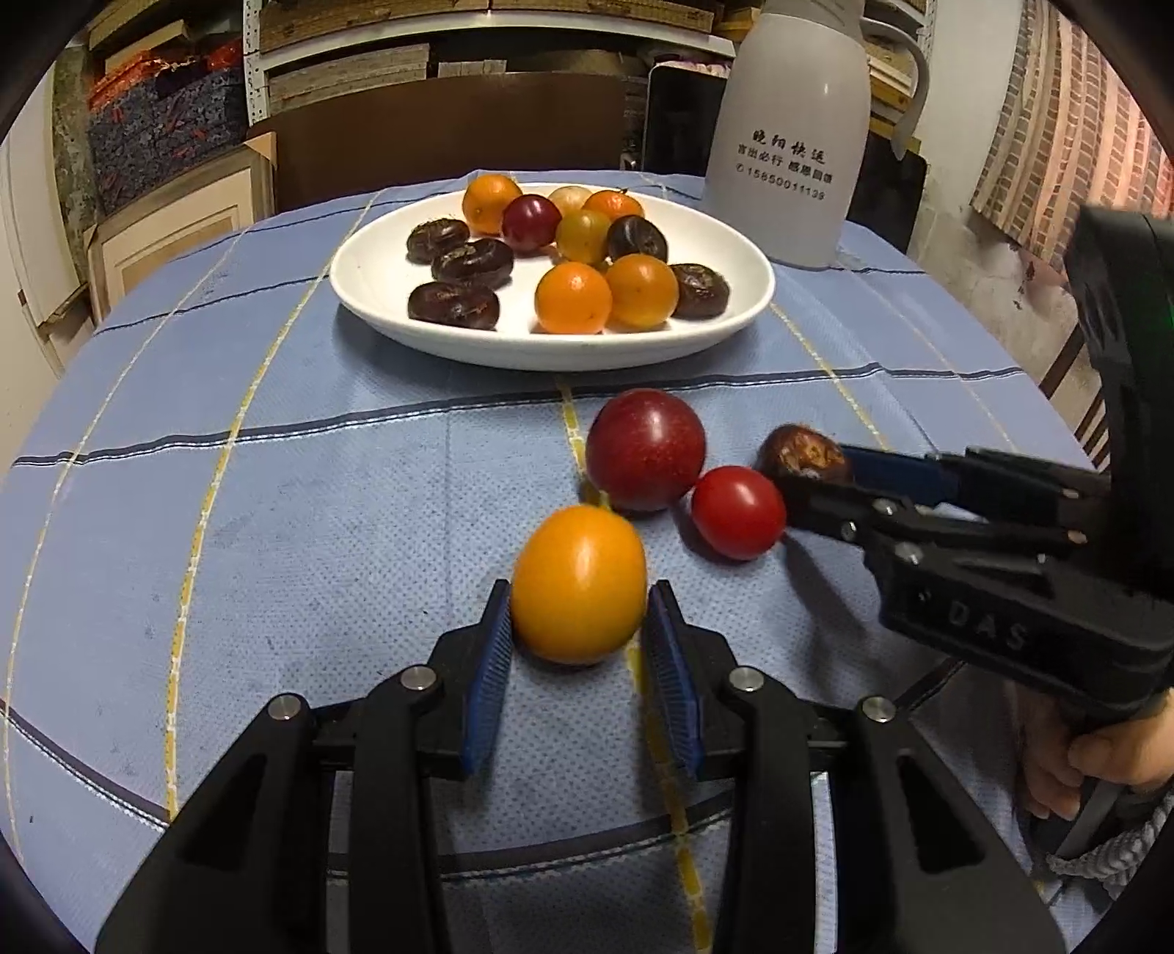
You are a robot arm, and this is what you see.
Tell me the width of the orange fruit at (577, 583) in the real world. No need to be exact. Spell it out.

Thirty-four millimetres.

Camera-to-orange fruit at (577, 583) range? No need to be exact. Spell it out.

One hundred three millimetres.

